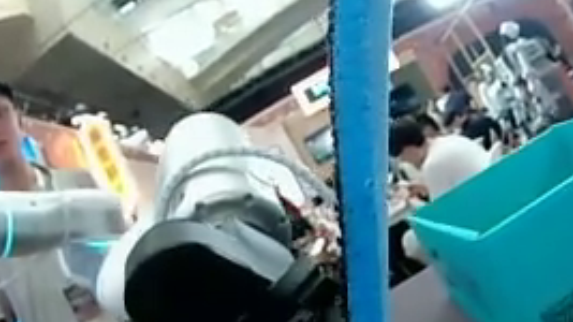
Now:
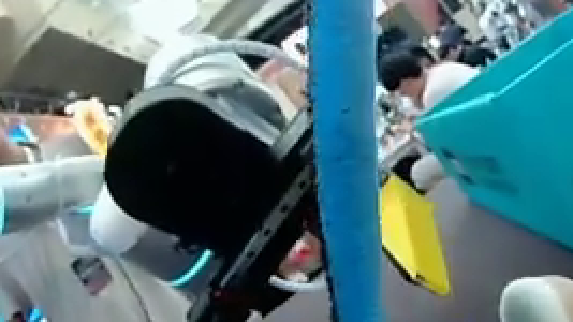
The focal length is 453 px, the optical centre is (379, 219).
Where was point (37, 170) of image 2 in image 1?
[46, 200]
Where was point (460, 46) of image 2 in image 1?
[465, 114]
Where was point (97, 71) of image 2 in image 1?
[108, 86]
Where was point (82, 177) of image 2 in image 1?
[88, 212]
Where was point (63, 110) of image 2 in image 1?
[69, 121]
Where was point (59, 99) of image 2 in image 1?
[67, 109]
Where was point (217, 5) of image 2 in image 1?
[235, 37]
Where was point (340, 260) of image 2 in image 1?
moved
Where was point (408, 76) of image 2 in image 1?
[411, 143]
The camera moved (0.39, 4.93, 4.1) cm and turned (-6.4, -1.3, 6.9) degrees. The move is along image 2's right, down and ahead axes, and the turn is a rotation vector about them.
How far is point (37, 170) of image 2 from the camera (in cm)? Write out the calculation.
In image 1: (46, 200)
Lens distortion: too large to triangulate
Depth by eye ≈ 55.7 cm
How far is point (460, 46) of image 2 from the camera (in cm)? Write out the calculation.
In image 1: (465, 114)
Lens distortion: too large to triangulate
Depth by eye ≈ 472.7 cm
